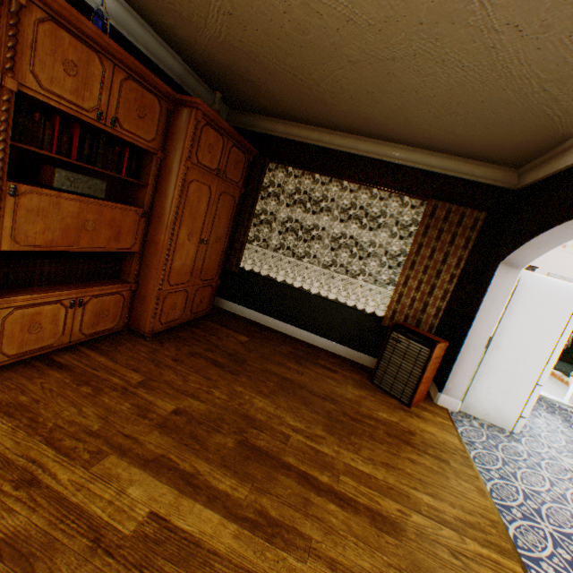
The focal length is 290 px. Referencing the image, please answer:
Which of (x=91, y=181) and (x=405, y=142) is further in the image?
(x=405, y=142)

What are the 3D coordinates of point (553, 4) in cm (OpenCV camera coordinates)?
(143, -151, 154)

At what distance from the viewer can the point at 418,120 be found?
3.16 meters

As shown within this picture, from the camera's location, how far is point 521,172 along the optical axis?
3529 millimetres

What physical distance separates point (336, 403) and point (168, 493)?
1.95 m

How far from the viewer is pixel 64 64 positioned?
192 centimetres

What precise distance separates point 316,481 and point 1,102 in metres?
3.18

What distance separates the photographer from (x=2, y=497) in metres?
1.43

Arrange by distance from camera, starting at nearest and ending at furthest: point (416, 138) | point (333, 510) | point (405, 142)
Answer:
point (333, 510) < point (416, 138) < point (405, 142)

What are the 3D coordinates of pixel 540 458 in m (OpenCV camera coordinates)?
(2.95, 2.01, 3.33)

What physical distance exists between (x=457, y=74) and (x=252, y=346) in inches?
139

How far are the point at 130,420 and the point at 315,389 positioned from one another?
195 centimetres

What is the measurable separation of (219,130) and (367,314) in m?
3.22

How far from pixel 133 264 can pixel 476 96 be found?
3.64 meters

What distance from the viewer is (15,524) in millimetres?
1342

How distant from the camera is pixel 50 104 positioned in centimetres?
192

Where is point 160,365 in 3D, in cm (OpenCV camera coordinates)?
(-127, 80, 289)

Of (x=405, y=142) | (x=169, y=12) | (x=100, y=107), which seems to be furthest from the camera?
(x=405, y=142)

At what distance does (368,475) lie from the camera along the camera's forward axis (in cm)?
229

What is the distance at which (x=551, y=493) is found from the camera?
276cm

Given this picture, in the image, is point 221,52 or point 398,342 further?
point 398,342

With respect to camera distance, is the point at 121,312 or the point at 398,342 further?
the point at 398,342

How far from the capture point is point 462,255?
153 inches
